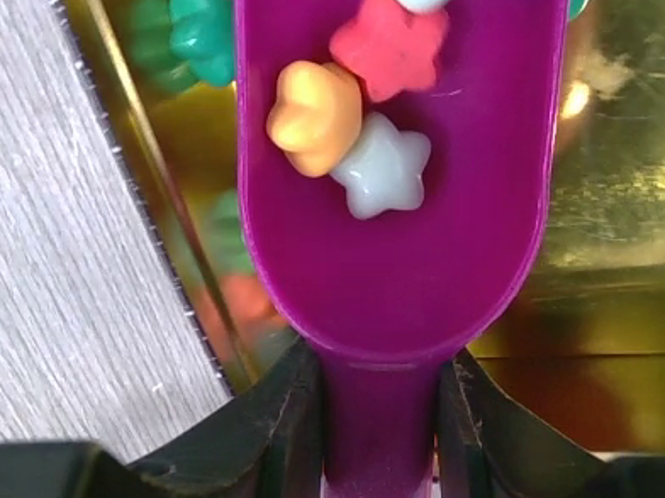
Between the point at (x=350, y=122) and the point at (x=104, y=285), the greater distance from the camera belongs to the point at (x=104, y=285).
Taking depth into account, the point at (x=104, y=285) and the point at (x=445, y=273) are 14cm apart.
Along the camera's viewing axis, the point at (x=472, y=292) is 12cm out.
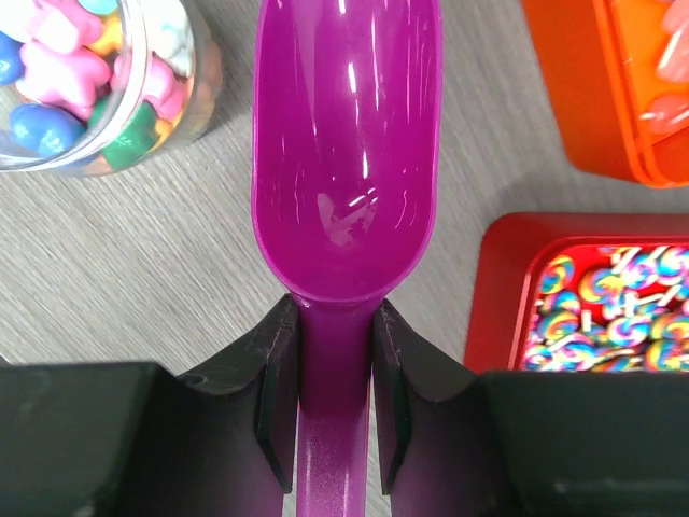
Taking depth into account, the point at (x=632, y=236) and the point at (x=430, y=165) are 15cm apart.
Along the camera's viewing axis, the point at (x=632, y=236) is 21cm out.
